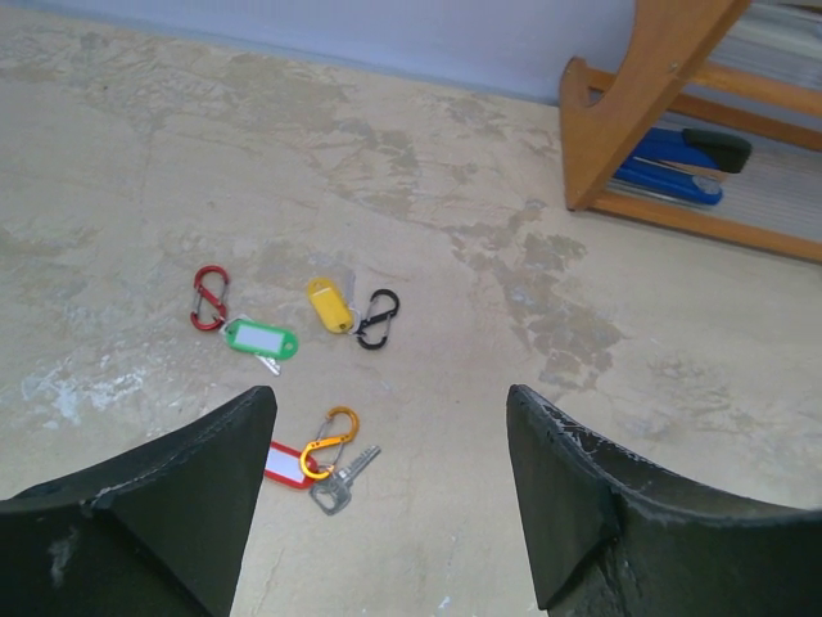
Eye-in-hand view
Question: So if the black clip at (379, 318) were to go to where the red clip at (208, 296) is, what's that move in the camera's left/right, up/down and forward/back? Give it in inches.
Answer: left by 4.7 inches, then up by 0.6 inches, then back by 0.9 inches

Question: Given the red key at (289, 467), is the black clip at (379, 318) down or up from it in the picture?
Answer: up

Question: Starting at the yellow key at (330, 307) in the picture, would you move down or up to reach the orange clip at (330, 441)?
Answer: down

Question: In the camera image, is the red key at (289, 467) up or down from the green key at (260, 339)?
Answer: down

